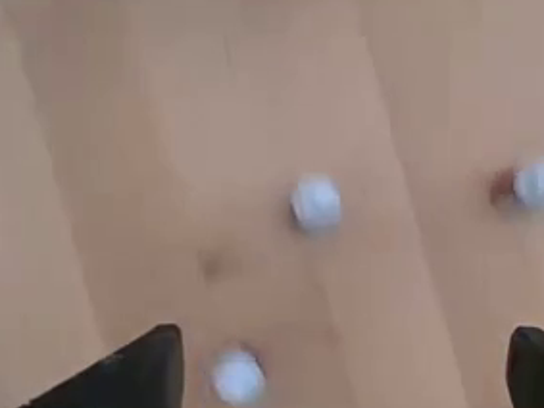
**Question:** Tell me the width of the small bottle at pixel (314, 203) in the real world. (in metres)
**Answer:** roughly 0.020 m

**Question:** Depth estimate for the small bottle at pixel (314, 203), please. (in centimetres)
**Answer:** roughly 22.3 cm

